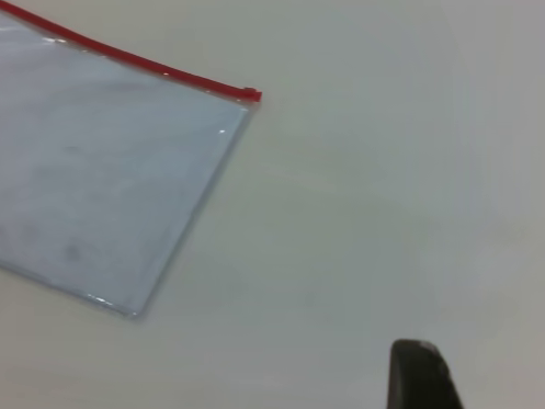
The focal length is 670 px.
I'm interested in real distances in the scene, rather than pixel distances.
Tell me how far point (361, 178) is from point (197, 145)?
0.470 ft

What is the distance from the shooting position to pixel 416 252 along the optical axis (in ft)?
1.759

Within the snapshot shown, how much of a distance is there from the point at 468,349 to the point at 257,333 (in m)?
0.156

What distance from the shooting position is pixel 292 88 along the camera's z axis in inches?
24.32

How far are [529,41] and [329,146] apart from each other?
248 mm

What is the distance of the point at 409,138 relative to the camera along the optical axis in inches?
23.47

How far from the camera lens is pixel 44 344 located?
1.555 feet

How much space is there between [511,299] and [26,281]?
36.8 centimetres

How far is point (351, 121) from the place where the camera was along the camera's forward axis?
60.2cm

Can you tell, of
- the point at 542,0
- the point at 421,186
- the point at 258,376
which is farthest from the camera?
the point at 542,0

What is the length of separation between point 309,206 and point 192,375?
0.551 feet

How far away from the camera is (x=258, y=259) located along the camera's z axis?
1.712 ft

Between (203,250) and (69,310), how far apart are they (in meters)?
0.109

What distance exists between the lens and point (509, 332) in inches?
19.92

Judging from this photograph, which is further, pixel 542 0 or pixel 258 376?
pixel 542 0

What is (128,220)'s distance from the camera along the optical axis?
530 mm

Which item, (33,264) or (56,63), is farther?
(56,63)

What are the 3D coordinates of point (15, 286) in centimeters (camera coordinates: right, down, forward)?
(-19.0, 6.1, 49.5)

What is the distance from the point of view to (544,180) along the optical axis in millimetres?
582

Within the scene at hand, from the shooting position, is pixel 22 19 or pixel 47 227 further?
pixel 22 19

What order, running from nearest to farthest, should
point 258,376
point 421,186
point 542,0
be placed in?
point 258,376 < point 421,186 < point 542,0

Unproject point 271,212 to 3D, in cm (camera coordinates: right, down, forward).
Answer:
(-0.1, 0.6, 54.6)

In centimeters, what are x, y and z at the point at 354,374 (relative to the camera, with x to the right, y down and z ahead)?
(5.9, 12.2, 48.1)
